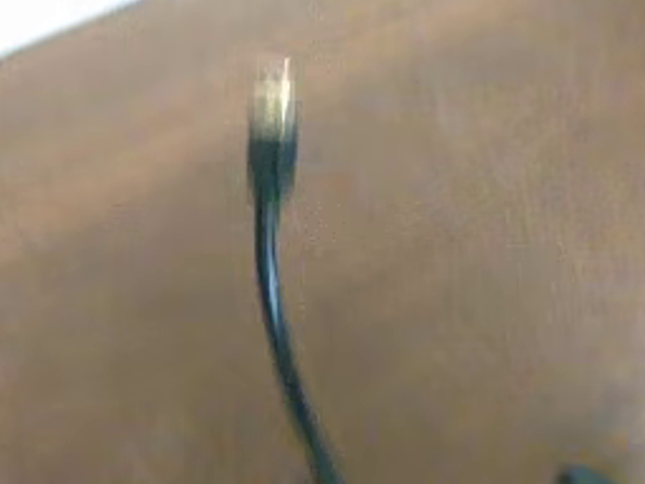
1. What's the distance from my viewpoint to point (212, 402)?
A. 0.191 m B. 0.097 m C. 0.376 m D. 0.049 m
C. 0.376 m
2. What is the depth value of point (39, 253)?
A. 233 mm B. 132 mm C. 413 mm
C. 413 mm
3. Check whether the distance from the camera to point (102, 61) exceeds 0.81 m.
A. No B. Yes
A. No
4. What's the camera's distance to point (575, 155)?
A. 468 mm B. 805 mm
A. 468 mm
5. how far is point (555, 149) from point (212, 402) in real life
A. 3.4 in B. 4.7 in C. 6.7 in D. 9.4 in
D. 9.4 in
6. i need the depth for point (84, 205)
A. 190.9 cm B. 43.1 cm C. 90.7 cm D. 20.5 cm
B. 43.1 cm
